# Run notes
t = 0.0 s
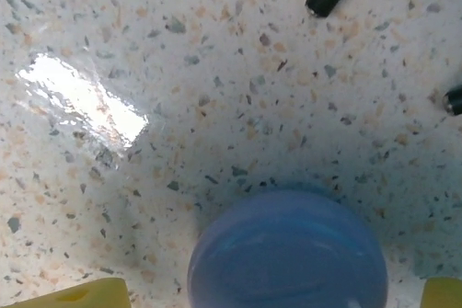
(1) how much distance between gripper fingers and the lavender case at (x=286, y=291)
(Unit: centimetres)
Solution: 1.1
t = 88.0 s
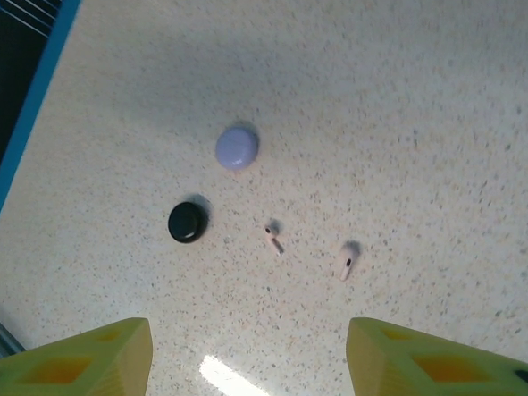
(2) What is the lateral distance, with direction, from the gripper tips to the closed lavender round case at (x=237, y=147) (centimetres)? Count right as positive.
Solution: -1.0
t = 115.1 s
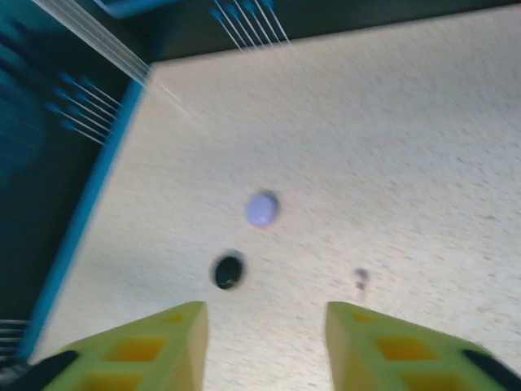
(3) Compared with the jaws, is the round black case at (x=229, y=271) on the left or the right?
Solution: left
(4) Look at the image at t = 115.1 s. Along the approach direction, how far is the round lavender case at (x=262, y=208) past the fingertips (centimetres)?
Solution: 33.9
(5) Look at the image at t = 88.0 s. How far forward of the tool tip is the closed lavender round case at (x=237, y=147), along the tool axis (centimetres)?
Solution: 30.5
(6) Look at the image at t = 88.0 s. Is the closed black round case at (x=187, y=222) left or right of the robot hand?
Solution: left
